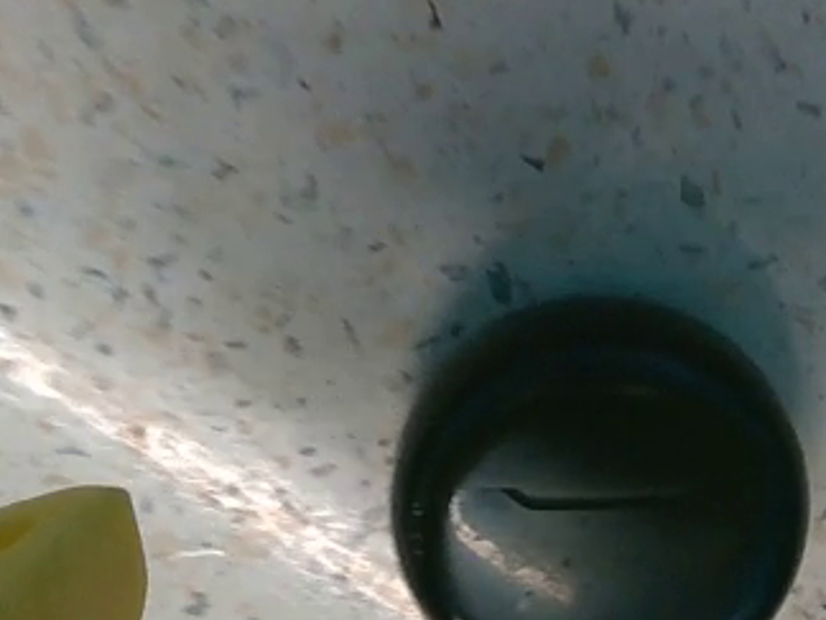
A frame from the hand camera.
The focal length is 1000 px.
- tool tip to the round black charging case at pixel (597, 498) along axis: 1.6 cm.
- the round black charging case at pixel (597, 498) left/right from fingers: Right: 0.9 cm.
